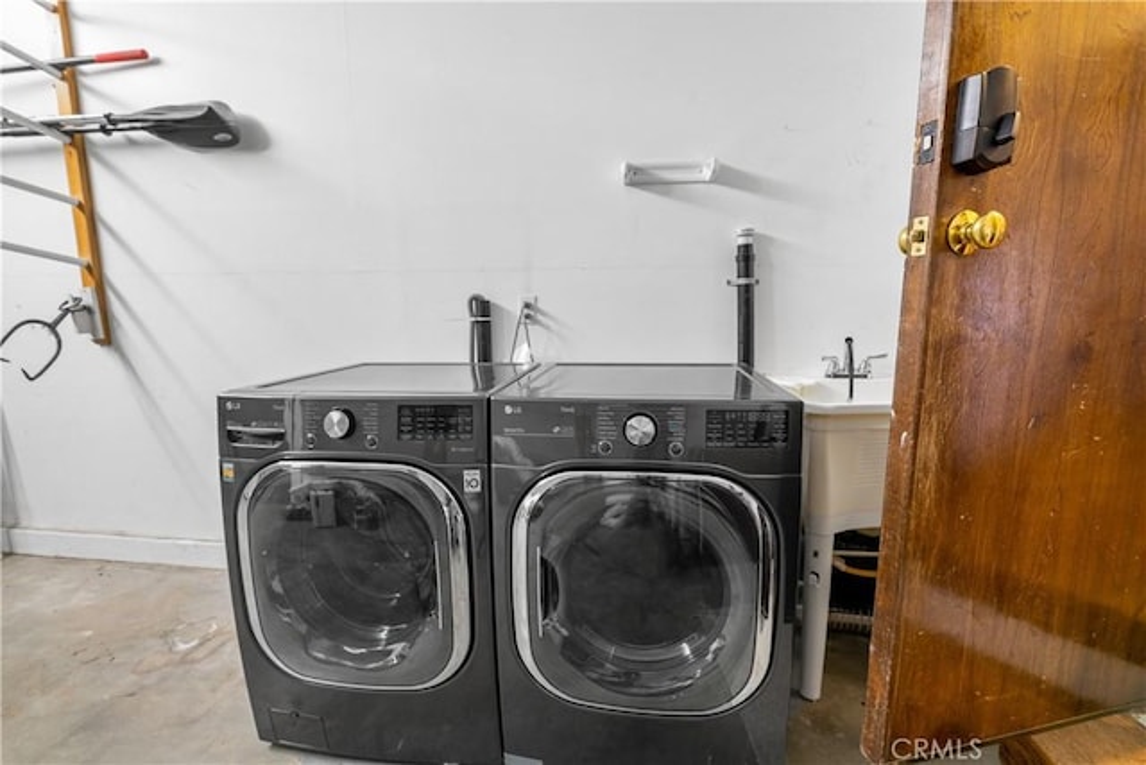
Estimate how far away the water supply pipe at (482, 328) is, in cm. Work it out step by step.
Edge pixels: (479, 294), (482, 364)
Physical size ≈ 25.3 cm
Apparent size = √((482 - 479)² + (364 - 294)²) = 70 px
Focal length ≈ 470 px
Distance = focal length × physical size / apparent size = 470 × 25.3 / 70 = 169.9 cm
